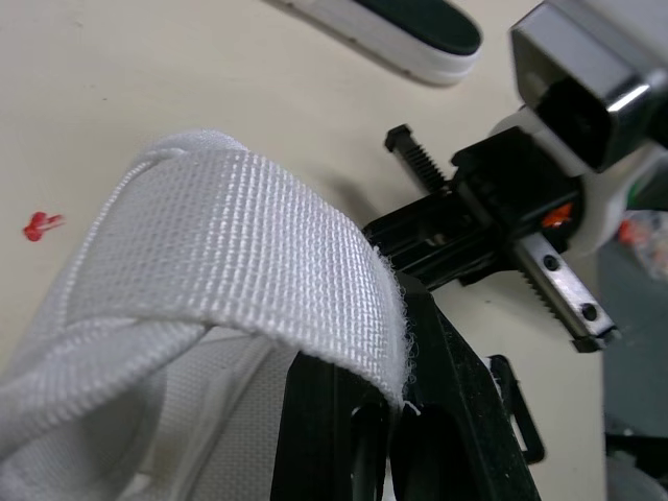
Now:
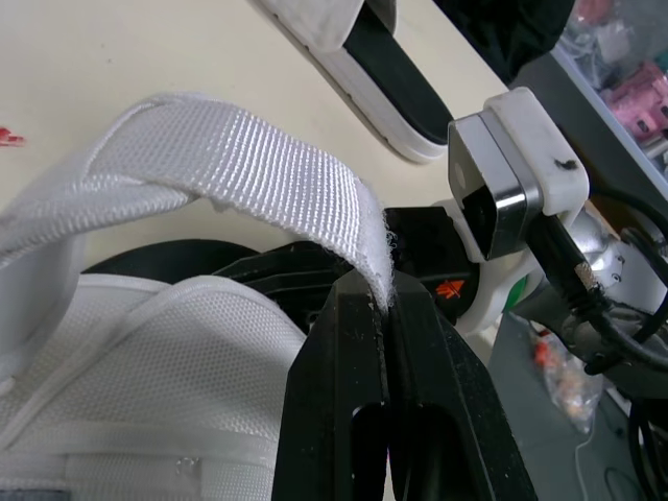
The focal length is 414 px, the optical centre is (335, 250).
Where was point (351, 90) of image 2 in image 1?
[353, 33]
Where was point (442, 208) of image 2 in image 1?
[516, 128]
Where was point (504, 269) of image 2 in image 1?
[618, 173]
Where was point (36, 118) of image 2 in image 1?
[63, 189]
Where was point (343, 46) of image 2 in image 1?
out of view
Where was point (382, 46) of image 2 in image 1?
out of view
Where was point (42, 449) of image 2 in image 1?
out of view
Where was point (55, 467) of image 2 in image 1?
out of view
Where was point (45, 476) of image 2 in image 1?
out of view
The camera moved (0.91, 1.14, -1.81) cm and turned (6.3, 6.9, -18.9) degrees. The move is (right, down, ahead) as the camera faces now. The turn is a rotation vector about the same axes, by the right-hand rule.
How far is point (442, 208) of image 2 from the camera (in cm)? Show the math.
Match in image 1: (516, 128)
Lens distortion: small
Without the rotation = (516, 128) rotated by (-6.3, -6.9, 18.9) degrees = (478, 232)
Parallax in x = 478 - 442 = 36 px
Pixels from centre = 478 - 335 = 143 px
Depth = (focal length × move right - pixels from centre × move ahead) / parallax = (414 × 0.91 - 143 × (-1.81)) / 36 = (376.74 - (-258.83)) / 36 = 635.57 / 36 = 17.7 cm
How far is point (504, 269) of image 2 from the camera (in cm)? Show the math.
Match in image 1: (618, 173)
Lens distortion: small
Without the rotation = (618, 173) rotated by (-6.3, -6.9, 18.9) degrees = (552, 303)
Parallax in x = 552 - 504 = 48 px
Pixels from centre = 552 - 335 = 217 px
Depth = (focal length × move right - pixels from centre × move ahead) / parallax = (414 × 0.91 - 217 × (-1.81)) / 48 = (376.74 - (-392.77)) / 48 = 769.51 / 48 = 16.0 cm
